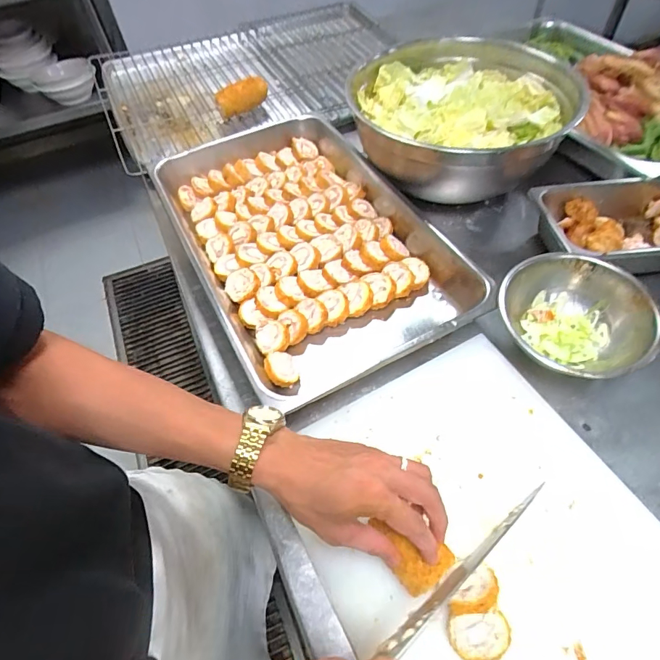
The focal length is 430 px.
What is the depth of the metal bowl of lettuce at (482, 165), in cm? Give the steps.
Opposite edges: (348, 105), (589, 105)
Real size ≈ 39.4 cm
Size in pixels = 589 - 348 = 241 px
Distance from the camera = focal length * real size / size in pixels = 430 * 39.4 / 241 = 70.3 cm
